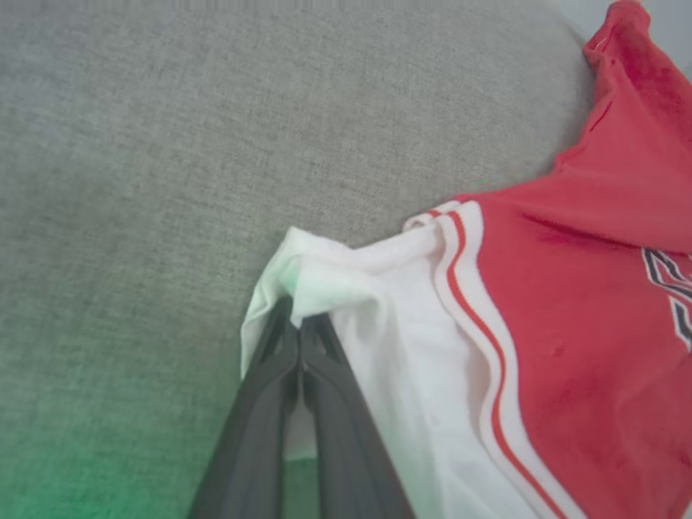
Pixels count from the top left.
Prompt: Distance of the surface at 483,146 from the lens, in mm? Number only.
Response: 154

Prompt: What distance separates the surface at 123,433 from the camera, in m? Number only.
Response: 0.080

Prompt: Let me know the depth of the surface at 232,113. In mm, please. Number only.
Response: 105

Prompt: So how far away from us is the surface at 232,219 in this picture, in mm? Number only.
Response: 100

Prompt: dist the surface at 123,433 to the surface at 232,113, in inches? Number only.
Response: 3.7

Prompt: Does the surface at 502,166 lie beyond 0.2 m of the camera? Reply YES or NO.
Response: NO

